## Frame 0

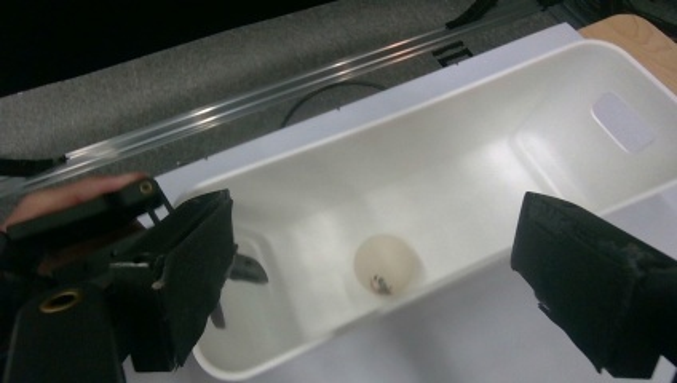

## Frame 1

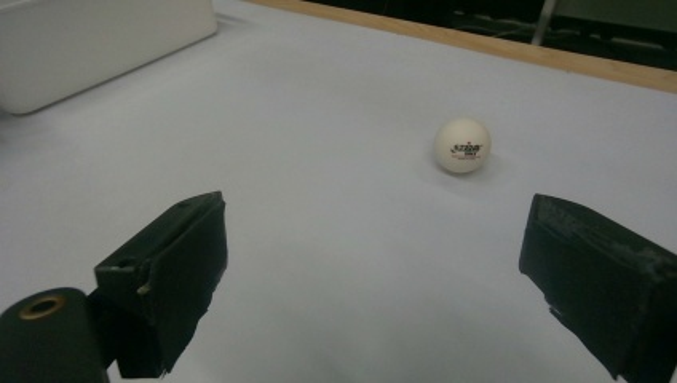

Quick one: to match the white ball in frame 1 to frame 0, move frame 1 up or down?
down

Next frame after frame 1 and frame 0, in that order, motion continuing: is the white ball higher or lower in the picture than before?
lower

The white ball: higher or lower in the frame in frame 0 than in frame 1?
lower

